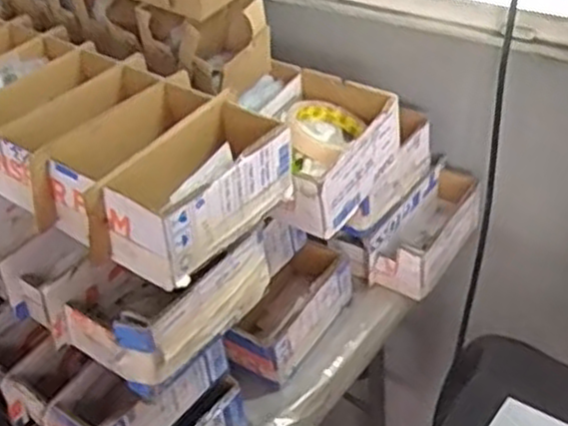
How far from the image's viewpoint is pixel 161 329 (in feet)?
2.001

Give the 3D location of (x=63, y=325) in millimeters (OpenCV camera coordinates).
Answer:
(-196, 100, 677)

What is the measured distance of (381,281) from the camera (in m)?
0.938

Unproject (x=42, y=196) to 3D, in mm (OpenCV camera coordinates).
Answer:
(-209, -15, 656)

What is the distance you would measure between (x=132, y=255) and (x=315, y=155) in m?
0.270

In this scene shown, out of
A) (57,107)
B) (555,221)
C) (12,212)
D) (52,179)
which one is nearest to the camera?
(52,179)

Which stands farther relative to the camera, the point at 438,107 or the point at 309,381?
the point at 438,107

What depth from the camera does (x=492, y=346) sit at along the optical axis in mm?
700

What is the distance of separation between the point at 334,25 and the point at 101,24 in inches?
12.54

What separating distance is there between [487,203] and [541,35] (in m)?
0.208

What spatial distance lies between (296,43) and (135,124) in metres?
0.432

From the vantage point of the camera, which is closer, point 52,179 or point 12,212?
point 52,179

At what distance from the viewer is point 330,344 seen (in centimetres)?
89.7

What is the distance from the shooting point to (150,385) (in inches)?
25.17

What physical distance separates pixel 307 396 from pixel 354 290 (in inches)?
6.20

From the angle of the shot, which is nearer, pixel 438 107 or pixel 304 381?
pixel 304 381

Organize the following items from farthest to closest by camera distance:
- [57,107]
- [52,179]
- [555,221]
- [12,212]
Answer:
1. [555,221]
2. [12,212]
3. [57,107]
4. [52,179]

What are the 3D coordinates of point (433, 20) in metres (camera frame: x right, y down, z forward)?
(0.186, -0.240, 0.941)

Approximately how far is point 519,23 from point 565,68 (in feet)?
0.231

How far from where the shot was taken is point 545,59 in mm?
842

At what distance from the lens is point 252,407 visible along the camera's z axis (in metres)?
0.843

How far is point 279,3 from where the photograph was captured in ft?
3.431

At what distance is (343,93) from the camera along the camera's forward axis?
33.84 inches
